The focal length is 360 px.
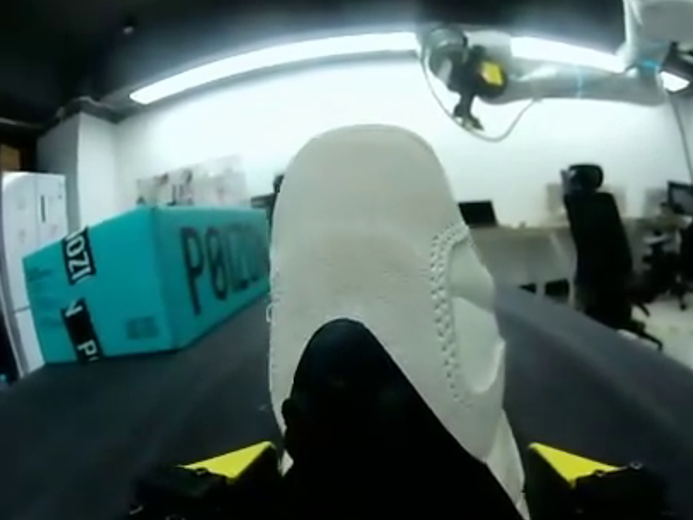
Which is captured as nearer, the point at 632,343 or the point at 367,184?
the point at 367,184

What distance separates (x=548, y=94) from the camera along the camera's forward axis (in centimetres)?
67.6

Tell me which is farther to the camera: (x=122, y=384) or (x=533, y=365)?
(x=122, y=384)

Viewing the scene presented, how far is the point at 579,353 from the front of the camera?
0.655 feet

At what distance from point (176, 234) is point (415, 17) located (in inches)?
119.61

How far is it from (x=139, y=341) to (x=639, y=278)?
7.324 ft

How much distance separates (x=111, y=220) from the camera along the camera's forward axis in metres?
0.34

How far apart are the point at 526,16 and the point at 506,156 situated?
1.43 metres

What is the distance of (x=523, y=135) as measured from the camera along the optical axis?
3.02 metres

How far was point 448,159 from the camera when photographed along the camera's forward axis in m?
3.08

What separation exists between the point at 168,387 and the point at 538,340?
0.965 ft

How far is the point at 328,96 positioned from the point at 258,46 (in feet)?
2.73

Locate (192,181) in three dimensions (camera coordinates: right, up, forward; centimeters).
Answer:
(-152.5, 79.7, 327.0)

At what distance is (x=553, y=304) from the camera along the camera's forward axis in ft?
1.08

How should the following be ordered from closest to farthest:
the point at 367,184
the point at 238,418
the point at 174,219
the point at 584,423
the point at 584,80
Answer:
the point at 367,184 → the point at 584,423 → the point at 238,418 → the point at 174,219 → the point at 584,80

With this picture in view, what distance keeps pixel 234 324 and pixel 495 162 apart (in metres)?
3.17

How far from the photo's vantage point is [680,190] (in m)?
2.82

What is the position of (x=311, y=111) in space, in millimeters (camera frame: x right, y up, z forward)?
(-358, 1377, 3147)

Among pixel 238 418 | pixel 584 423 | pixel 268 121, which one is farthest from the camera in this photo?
pixel 268 121

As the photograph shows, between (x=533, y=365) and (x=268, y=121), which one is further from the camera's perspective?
(x=268, y=121)

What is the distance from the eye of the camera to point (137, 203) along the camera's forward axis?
3353 millimetres

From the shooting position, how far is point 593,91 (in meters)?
0.63

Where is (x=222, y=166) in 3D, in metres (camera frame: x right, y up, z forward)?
(-1.159, 0.886, 3.149)
